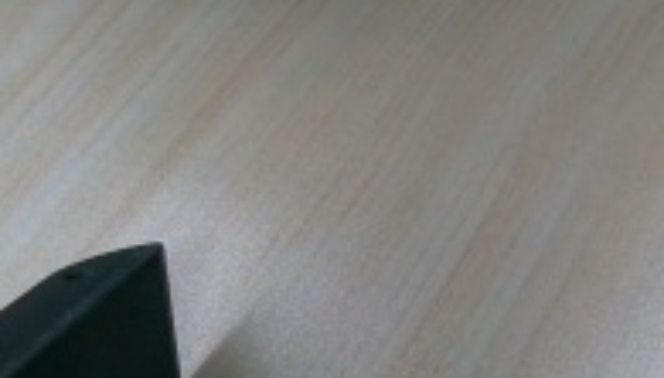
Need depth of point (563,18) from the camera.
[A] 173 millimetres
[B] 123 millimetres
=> B
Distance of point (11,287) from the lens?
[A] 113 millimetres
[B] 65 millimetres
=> A
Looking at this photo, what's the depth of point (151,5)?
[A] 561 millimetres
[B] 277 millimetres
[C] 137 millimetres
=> C
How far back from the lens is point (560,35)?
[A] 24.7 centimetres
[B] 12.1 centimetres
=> B
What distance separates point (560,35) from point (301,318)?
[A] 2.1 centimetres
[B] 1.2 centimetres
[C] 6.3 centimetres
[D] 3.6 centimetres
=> C
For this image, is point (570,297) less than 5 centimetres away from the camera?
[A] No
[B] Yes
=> A
